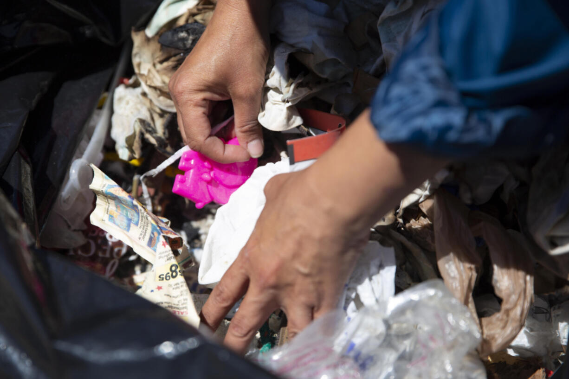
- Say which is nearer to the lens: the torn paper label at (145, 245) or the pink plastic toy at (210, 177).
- That would be the torn paper label.
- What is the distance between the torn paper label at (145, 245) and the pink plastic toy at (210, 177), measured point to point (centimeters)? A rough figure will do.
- Around 10 cm, point to point.
